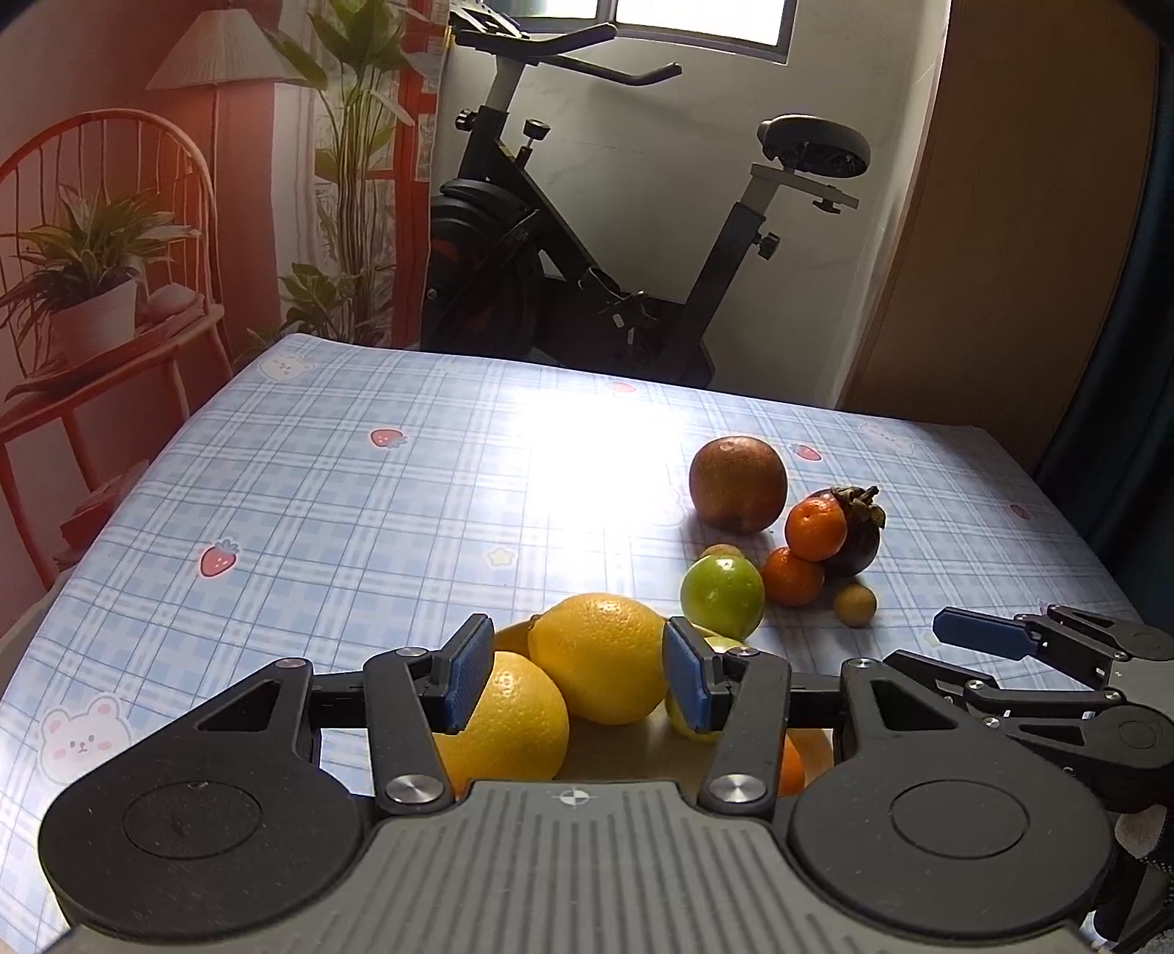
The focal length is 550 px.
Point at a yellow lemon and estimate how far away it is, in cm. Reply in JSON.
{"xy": [596, 643], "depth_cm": 20.9}
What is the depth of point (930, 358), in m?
0.582
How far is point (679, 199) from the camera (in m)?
1.147
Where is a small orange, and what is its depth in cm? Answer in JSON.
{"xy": [792, 581], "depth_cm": 29.4}
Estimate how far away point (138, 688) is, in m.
0.199
